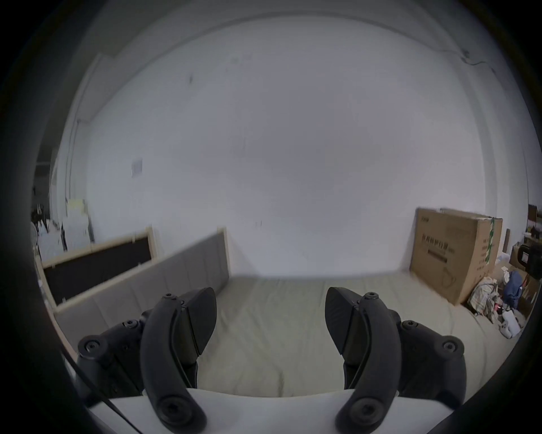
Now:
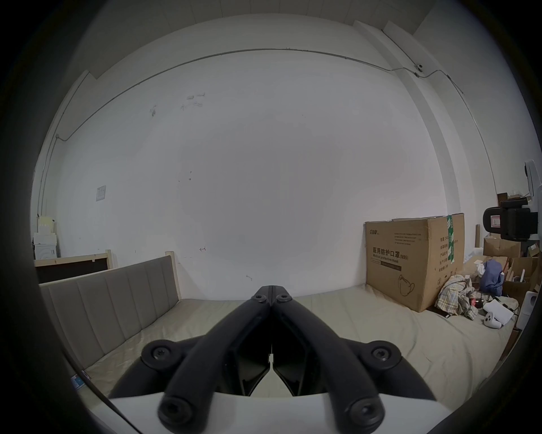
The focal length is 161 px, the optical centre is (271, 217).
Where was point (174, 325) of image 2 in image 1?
[233, 307]
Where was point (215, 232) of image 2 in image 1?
[273, 211]
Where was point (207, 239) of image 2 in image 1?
[265, 218]
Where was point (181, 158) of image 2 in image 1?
[233, 134]
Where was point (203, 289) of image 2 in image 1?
[258, 266]
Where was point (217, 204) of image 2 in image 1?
[276, 183]
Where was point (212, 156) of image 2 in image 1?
[268, 132]
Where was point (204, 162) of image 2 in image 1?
[260, 138]
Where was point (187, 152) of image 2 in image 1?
[239, 127]
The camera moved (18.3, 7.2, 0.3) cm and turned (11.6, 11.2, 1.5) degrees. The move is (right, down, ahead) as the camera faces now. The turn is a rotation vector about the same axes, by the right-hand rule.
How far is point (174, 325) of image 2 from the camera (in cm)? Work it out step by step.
Match in image 1: (233, 307)
Lens distortion: too large to triangulate
Estimated depth ≈ 61.3 cm
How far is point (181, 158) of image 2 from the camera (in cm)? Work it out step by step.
Match in image 1: (233, 134)
Lens distortion: too large to triangulate
Estimated depth ≈ 97.3 cm
